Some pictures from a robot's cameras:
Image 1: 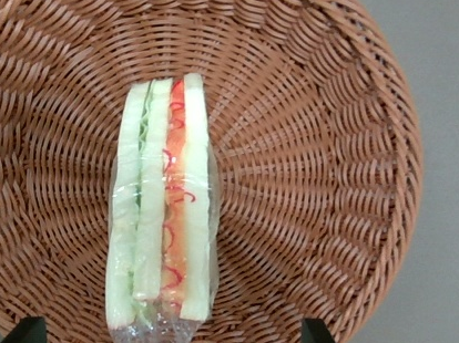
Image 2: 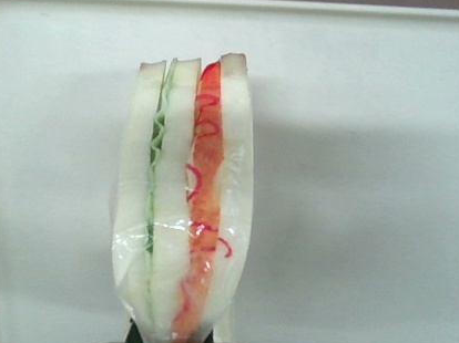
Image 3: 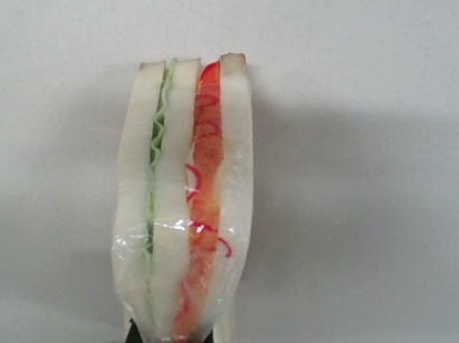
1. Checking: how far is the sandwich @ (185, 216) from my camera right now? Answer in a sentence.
The photo places the sandwich @ (185, 216) at a depth of 0.131 m.
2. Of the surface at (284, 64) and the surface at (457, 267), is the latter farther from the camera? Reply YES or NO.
YES
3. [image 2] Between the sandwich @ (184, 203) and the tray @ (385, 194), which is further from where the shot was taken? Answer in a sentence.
Of the tray @ (385, 194) and the sandwich @ (184, 203), the camera is farther from the tray.
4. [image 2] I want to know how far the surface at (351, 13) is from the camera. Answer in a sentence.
The surface at (351, 13) appears at a camera distance of 0.234 m.
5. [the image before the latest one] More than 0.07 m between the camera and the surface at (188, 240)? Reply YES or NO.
YES
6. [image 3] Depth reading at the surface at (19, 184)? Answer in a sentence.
The estimated depth of the surface at (19, 184) from the camera is 0.219 m.
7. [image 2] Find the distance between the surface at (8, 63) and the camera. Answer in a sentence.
The distance between the lens and the surface at (8, 63) is 0.235 m.
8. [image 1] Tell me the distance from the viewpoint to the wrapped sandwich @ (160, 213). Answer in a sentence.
The camera is separated from the wrapped sandwich @ (160, 213) by 0.208 m.
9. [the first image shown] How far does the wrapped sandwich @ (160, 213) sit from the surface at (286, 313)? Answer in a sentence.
The surface at (286, 313) and the wrapped sandwich @ (160, 213) sit about 0.138 m from each other.
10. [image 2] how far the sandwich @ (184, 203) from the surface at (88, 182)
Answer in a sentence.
The segment joining the sandwich @ (184, 203) and the surface at (88, 182) has a length of 0.141 m.
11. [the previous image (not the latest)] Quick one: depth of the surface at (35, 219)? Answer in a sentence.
The surface at (35, 219) has a depth from the camera of 0.259 m.
